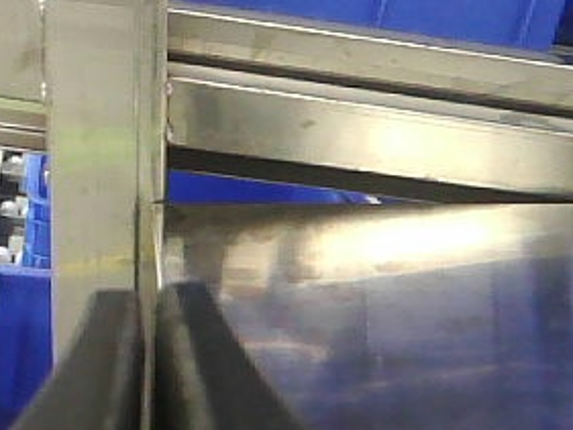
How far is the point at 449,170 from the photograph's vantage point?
59.4 cm

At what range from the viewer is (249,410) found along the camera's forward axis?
9.2 centimetres

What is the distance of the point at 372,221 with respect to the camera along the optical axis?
56.5 cm

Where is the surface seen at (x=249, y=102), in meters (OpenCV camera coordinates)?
(-0.020, -0.061, 0.550)

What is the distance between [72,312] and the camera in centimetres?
56.8

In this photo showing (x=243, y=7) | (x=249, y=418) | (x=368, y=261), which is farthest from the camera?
(x=243, y=7)

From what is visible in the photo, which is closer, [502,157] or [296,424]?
[296,424]

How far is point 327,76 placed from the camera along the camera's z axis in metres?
0.60

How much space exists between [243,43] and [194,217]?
107 millimetres

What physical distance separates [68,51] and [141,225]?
0.355ft

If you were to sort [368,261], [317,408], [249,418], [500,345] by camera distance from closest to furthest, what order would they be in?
[249,418], [317,408], [500,345], [368,261]

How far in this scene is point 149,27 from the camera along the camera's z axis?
509mm

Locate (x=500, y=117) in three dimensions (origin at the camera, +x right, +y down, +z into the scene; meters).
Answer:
(0.121, -0.057, 0.593)

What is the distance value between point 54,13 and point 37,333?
0.62 m

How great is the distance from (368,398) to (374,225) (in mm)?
158

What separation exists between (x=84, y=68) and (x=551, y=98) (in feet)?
0.95

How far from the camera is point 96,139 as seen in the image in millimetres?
529

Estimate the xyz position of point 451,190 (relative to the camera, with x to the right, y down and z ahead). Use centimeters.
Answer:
(9.4, -1.5, 60.4)

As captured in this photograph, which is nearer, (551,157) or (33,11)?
(33,11)

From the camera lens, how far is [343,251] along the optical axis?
1.731ft

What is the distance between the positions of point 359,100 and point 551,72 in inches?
5.07

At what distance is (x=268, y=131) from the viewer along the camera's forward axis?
561 mm

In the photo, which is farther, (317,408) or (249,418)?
(317,408)
